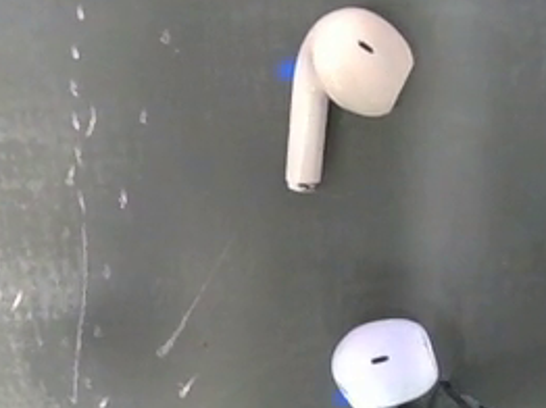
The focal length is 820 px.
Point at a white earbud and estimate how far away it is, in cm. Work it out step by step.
Pixel: (355, 61)
Edge pixels: (292, 187), (378, 14)
Apparent span = √((378 - 292)² + (187 - 14)²) = 193 px
Physical span ≈ 3.2 cm
Depth = focal length · physical span / apparent span = 820 · 3.2 / 193 = 13.6 cm
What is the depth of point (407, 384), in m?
0.142
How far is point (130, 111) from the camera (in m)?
0.152
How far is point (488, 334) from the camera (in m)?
0.146
